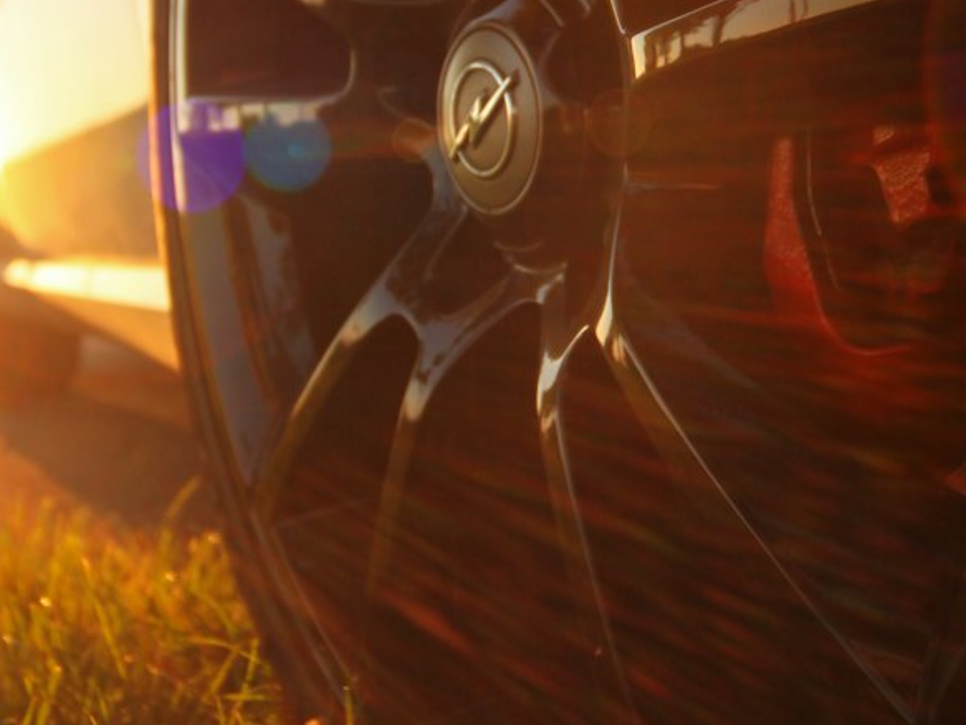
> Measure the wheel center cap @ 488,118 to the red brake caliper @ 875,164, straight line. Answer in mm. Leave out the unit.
126
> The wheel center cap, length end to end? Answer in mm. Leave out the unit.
57
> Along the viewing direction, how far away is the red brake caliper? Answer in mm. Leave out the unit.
614
